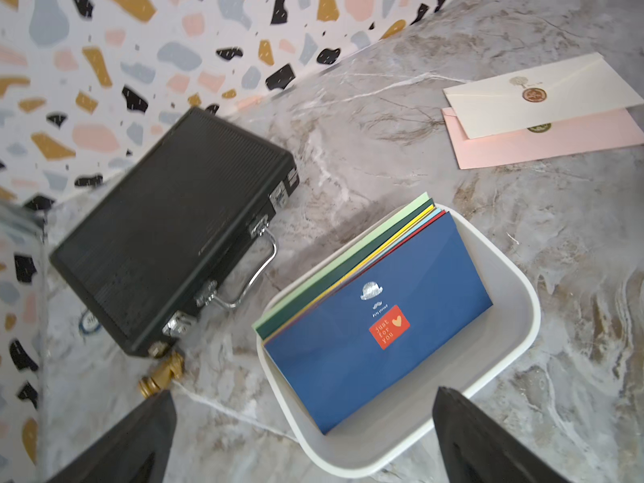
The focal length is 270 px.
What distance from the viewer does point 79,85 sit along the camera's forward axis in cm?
36.8

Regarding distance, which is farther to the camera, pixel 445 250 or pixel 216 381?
pixel 216 381

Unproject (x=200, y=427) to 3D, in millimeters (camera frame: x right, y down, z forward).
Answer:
(-139, 198, 293)

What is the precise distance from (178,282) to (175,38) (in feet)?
1.108

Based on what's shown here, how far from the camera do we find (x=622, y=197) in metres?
0.348

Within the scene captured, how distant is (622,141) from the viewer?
0.379 metres

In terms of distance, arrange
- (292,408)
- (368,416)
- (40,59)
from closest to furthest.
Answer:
(292,408) < (368,416) < (40,59)

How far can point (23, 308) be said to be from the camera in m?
0.408

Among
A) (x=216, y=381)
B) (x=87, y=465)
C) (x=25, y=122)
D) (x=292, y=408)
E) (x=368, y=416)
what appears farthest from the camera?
(x=25, y=122)

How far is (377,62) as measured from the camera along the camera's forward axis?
50.5 centimetres

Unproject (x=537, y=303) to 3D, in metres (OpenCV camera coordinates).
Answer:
(0.188, 0.051, 0.249)

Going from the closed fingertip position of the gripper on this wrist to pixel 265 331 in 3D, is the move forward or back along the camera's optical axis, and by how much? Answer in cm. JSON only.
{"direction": "forward", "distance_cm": 17.0}

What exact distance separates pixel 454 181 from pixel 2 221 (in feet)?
2.376

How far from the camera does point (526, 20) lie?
49.6 cm

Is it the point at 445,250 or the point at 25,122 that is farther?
the point at 25,122

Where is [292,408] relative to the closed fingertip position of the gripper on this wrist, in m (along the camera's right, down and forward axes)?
(-0.021, 0.088, 0.146)

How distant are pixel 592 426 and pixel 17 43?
730mm

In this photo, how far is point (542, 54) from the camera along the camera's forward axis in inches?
18.05

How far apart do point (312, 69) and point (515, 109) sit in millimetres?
339

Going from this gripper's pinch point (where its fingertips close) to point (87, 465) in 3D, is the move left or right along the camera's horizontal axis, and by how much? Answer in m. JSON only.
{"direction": "left", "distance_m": 0.049}

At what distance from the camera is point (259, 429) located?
28.7 cm

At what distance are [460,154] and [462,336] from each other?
238 mm

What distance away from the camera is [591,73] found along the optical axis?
431mm

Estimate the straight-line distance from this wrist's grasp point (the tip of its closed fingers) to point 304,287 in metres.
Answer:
0.183

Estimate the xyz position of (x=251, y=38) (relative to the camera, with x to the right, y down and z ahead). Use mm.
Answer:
(-115, -306, 440)

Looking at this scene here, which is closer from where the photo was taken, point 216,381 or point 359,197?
point 216,381

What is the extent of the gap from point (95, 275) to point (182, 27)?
34.3cm
